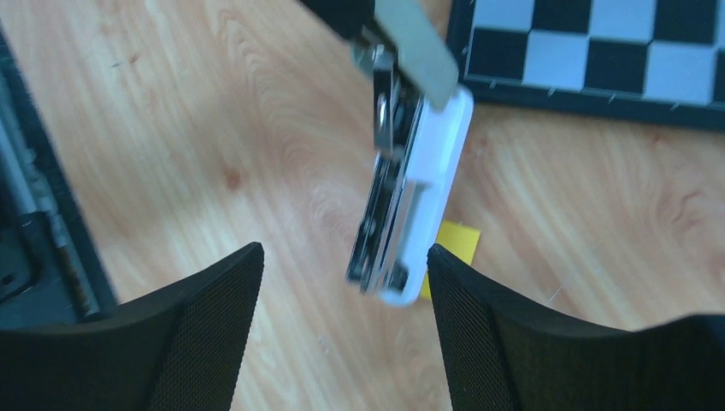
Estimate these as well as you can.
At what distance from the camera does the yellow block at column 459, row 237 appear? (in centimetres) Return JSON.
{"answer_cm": 23.1}
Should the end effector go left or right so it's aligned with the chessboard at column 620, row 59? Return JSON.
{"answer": "right"}
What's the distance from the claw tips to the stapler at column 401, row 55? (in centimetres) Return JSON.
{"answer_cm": 7.6}
